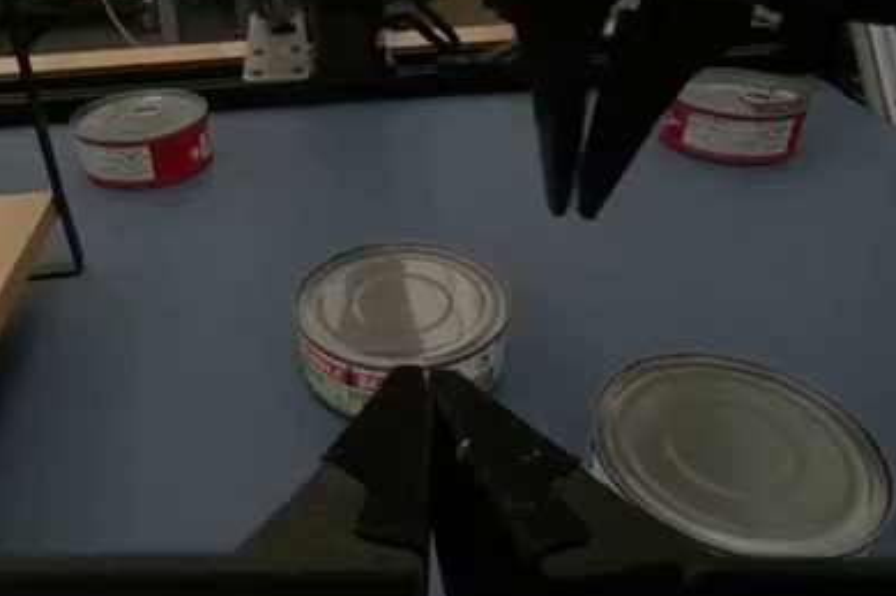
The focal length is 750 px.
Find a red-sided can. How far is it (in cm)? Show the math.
Location: (141, 130)
Endpoints: (76, 146), (207, 132)
Size in the image = √((207 − 76)² + (146 − 132)²) = 132 px
True size ≈ 7.8 cm
Distance = focal length × true size / size in the image = 750 × 7.8 / 132 = 44.3 cm
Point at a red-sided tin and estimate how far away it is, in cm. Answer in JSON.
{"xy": [740, 109], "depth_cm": 44.8}
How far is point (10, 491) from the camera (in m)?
0.263
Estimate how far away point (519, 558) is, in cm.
6.3
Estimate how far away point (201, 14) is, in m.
3.166
